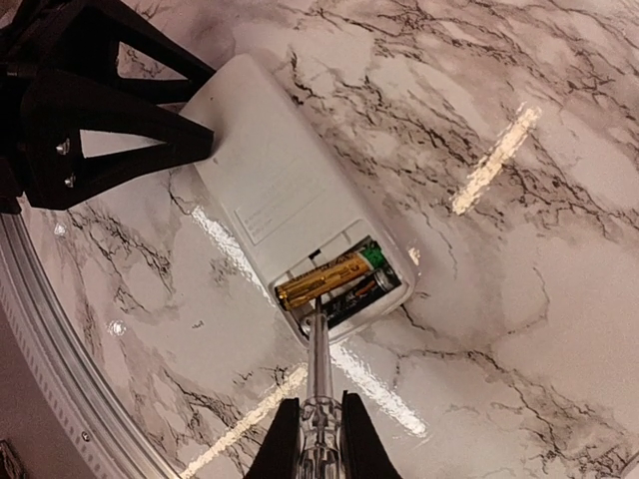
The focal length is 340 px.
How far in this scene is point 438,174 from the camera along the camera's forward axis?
13.0 cm

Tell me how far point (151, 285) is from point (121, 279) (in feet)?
0.097

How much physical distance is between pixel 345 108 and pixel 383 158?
28mm

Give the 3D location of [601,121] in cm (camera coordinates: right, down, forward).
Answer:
(12.1, -4.8, 10.3)

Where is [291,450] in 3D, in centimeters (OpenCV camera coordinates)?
(-0.5, 4.7, 6.5)

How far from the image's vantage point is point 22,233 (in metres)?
0.259

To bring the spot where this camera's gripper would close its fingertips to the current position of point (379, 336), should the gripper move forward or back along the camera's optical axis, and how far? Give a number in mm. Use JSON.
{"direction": "forward", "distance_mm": 46}

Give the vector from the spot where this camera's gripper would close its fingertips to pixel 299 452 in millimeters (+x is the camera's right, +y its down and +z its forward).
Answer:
(-5, 2, -21)

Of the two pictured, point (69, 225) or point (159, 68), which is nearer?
point (159, 68)

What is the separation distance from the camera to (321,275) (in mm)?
126

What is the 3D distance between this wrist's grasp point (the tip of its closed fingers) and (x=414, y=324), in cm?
5.9

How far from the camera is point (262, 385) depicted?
6.31 inches

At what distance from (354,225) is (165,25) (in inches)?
7.34

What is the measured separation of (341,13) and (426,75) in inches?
2.12

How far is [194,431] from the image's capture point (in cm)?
17.9

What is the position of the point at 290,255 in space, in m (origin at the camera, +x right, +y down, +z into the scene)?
(-0.008, 0.007, 0.133)

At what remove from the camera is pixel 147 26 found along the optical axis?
128mm

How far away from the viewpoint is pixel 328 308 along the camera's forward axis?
128mm

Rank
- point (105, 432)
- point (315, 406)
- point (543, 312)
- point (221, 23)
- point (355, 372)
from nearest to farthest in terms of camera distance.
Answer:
point (315, 406)
point (543, 312)
point (355, 372)
point (221, 23)
point (105, 432)

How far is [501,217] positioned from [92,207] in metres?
0.245

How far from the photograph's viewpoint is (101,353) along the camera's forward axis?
0.209 metres

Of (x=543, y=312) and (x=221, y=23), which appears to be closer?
(x=543, y=312)

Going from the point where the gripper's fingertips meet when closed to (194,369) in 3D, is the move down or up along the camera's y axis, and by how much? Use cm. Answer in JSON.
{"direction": "down", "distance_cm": 2.3}

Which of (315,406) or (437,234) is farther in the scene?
(437,234)

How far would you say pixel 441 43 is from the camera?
12.7 cm

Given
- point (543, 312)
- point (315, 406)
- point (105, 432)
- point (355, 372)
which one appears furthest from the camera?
point (105, 432)

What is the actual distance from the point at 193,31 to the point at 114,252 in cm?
14.8
